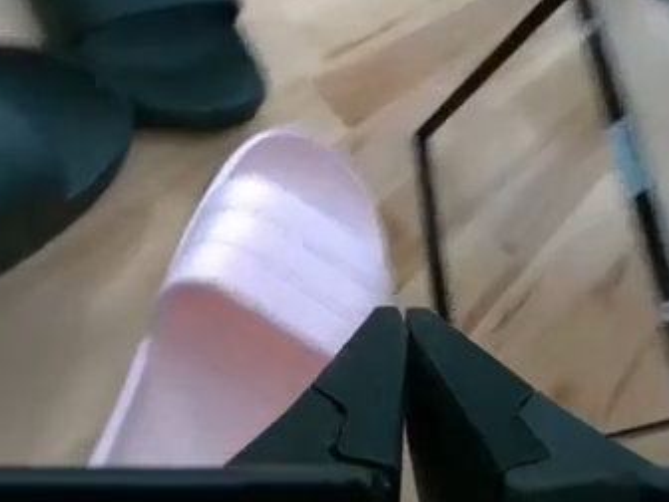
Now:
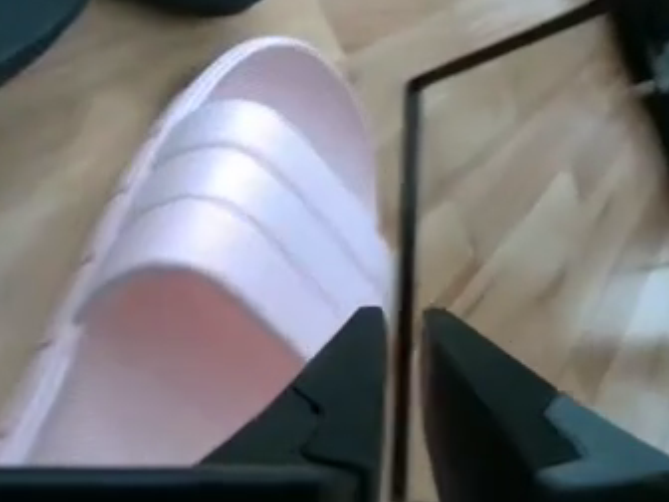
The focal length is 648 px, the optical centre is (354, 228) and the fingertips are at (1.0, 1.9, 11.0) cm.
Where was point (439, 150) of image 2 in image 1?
[456, 182]
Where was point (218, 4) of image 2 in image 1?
[227, 120]
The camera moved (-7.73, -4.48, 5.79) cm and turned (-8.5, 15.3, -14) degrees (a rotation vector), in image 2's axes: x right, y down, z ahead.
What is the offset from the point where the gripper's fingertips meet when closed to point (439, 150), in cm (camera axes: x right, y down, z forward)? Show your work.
In image 1: (456, 182)
Lens distortion: small
With the camera's turn undone = (456, 182) rotated by (8.5, -15.3, 14) degrees = (304, 90)
Disparity in x = 304 - 439 = -135 px
Pixels from centre = 304 - 354 = -50 px
Depth = (focal length · move right - pixels from centre · move ahead) / disparity = (648 · (-7.73) - (-50) · 5.79) / (-135) = (-5009.04 - (-289.5)) / (-135) = -4719.54 / (-135) = 35.0 cm
Right of the camera = (x - centre x) · depth / focal length = (439 - 354) · 35.0 / 648 = 4.6 cm
Down from the camera = (y - centre y) · depth / focal length = (150 - 228) · 35.0 / 648 = -4.2 cm
From the fingertips = (right, down, depth) - fingertips = (4.6, -4.2, 35.0) - (1.0, 1.9, 11.0) = (3.6, -6.1, 24.0) cm
If I closed now, would that point be between the fingertips? no
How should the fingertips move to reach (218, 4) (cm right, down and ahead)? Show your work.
In image 1: (227, 120)
Lens distortion: small
With the camera's turn undone = (227, 120) rotated by (8.5, -15.3, 14) degrees = (72, -51)
Disparity in x = 72 - 218 = -146 px
Pixels from centre = 72 - 354 = -282 px
Depth = (focal length · move right - pixels from centre · move ahead) / disparity = (648 · (-7.73) - (-282) · 5.79) / (-146) = (-5009.04 - (-1632.78)) / (-146) = -3376.26 / (-146) = 23.1 cm
Right of the camera = (x - centre x) · depth / focal length = (218 - 354) · 23.1 / 648 = -4.8 cm
Down from the camera = (y - centre y) · depth / focal length = (4 - 228) · 23.1 / 648 = -8.0 cm
From the fingertips = (right, down, depth) - fingertips = (-4.8, -8.0, 23.1) - (1.0, 1.9, 11.0) = (-5.8, -9.9, 12.1) cm
If I closed now, would that point be between the fingertips? no
